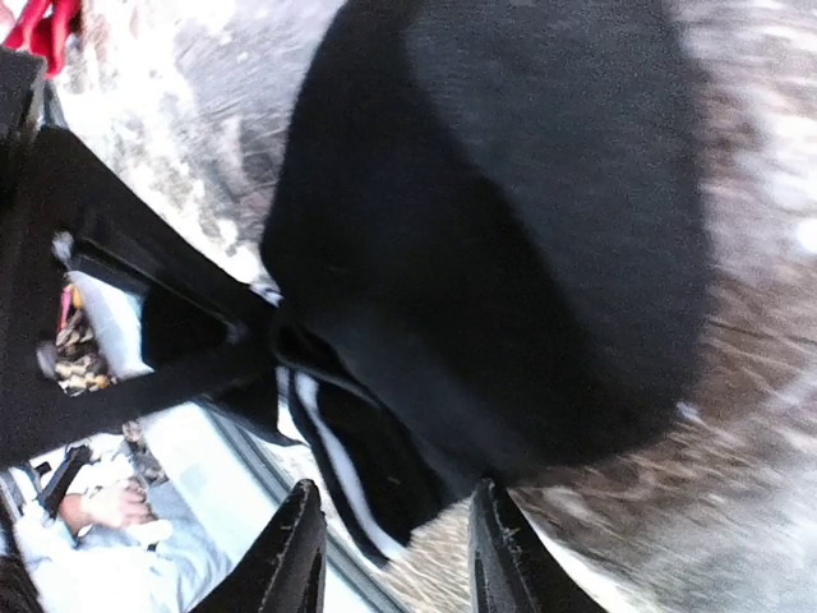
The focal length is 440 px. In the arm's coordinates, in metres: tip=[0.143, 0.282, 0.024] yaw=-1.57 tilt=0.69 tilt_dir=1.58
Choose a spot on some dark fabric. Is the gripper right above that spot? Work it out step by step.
Dark fabric: pixel (487, 235)
Spot straight below the gripper: (429, 497)
Offset right in the image ≈ 0.009 m
Offset up in the image ≈ 0.068 m
Image right, in the arm's axes = (cos(yaw), sin(yaw)) = (cos(-1.57), sin(-1.57)) = (0.001, -1.000)
Image up, in the arm's axes = (-sin(yaw), cos(yaw)) = (1.000, 0.001)
Move = offset right · image right + offset up · image up = 0.009 · (0.001, -1.000) + 0.068 · (1.000, 0.001) = (0.068, -0.009) m
Goal = tip + move = (0.143, 0.282) + (0.068, -0.009) = (0.211, 0.273) m
Length of the move = √(0.068² + (-0.009)²) = 0.069 m
Lined up (within 0.02 m)? 0.069 ≥ 0.02, so no
